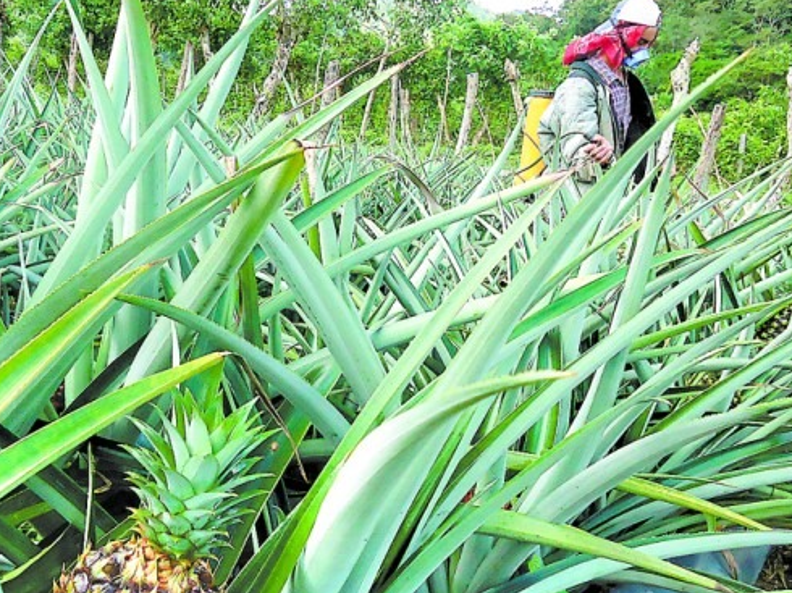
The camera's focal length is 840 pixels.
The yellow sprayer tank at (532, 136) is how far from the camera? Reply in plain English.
Approximately 3440mm.
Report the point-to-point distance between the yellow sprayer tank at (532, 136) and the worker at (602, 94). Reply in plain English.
Best guess: 311mm.
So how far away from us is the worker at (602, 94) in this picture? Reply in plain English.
Around 3271mm.
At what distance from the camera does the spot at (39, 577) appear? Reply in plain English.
1010mm or so.
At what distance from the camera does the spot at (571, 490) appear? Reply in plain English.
Depth: 1177mm.
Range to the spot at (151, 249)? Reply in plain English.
1052mm from the camera.
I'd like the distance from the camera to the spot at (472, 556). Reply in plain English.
The spot at (472, 556) sits about 1198mm away.
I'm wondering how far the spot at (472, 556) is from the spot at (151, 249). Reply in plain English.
roughly 614mm
